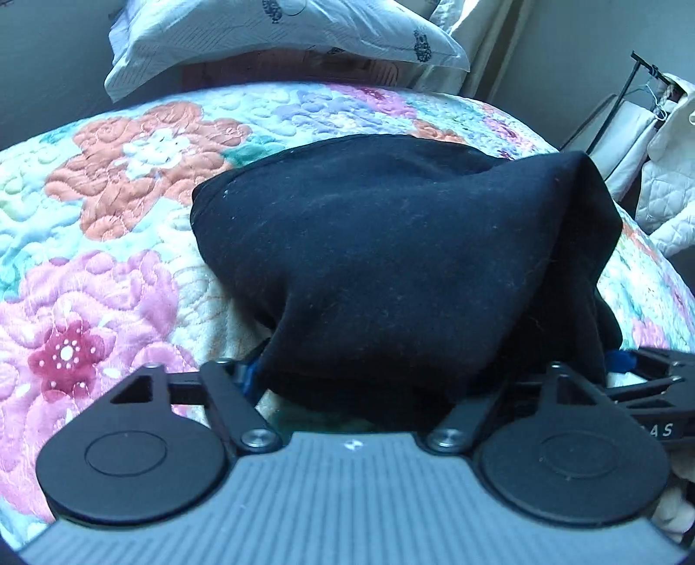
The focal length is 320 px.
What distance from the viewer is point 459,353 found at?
82mm

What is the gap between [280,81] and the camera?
370 mm

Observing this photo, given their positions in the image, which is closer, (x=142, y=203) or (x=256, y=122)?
(x=142, y=203)

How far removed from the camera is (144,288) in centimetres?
15.3

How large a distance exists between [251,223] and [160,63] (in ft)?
0.969

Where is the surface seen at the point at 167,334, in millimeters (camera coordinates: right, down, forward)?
(-91, 32, 140)

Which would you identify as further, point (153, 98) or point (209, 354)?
point (153, 98)

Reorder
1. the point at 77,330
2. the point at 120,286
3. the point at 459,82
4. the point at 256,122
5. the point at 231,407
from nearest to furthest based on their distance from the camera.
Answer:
the point at 231,407 → the point at 77,330 → the point at 120,286 → the point at 256,122 → the point at 459,82

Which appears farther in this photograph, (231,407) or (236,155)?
(236,155)

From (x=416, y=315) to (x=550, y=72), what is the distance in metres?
1.549

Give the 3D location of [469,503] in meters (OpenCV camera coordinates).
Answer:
(0.020, 0.040, 0.042)

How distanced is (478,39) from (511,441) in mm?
1137

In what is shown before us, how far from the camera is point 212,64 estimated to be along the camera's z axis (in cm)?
32.4

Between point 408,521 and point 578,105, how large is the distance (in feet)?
4.955

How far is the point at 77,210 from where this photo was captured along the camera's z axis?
0.167 meters

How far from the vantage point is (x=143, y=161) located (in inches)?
8.43

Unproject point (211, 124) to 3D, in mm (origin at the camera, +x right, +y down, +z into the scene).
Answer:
(-132, -138, 265)

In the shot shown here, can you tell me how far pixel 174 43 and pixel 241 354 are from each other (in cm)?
34.1

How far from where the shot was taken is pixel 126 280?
153 mm

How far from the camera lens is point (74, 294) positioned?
0.438 ft

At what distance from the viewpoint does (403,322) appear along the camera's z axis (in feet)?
0.291

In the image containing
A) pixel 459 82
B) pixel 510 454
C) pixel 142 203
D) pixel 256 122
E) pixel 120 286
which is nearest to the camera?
pixel 510 454

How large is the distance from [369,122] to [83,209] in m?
0.321
